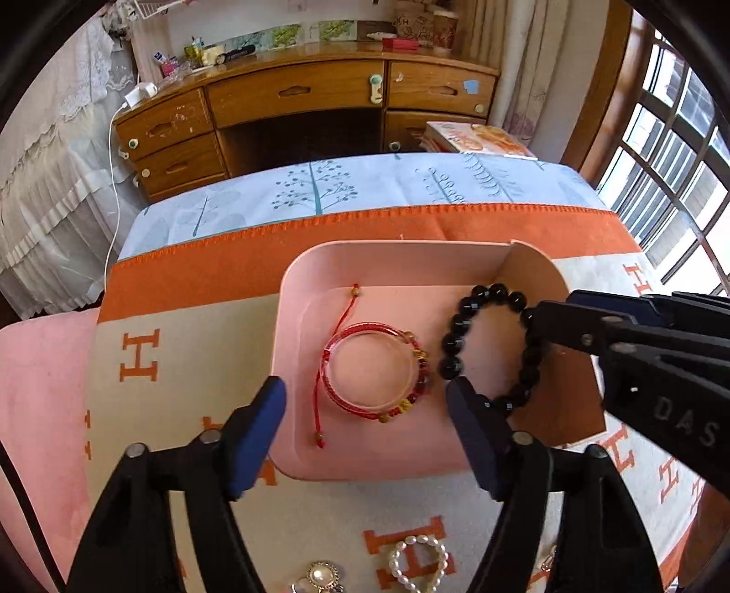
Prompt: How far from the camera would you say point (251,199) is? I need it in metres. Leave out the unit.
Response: 0.258

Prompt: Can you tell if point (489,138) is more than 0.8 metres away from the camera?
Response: No.

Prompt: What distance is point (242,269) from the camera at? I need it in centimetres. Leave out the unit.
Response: 20.9

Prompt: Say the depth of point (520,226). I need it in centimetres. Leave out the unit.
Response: 23.9

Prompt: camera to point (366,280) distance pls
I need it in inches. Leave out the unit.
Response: 7.6

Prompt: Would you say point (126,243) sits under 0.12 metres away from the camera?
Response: No.

